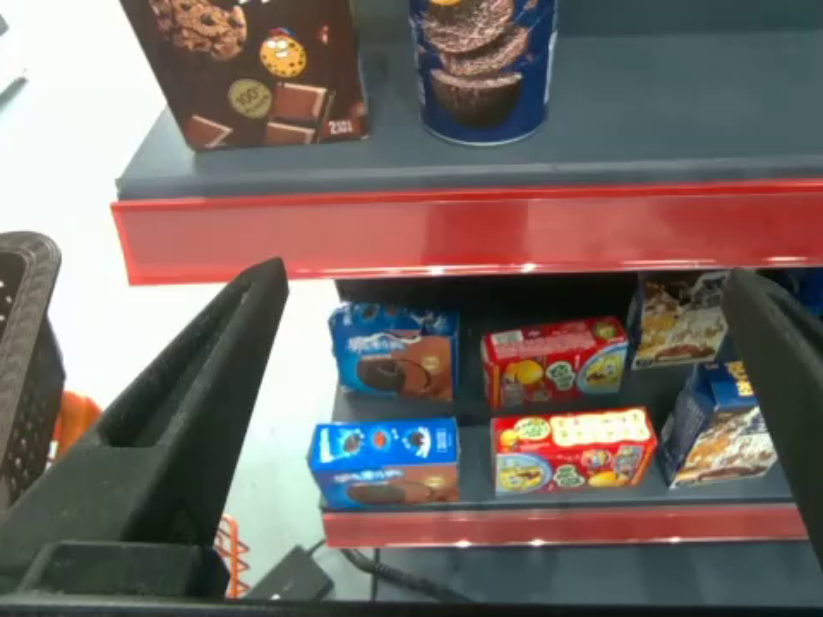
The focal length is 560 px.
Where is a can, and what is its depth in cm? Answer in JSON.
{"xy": [484, 40], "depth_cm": 21.9}
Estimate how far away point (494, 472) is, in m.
0.51
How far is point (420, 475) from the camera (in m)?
0.48
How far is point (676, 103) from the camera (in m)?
0.28
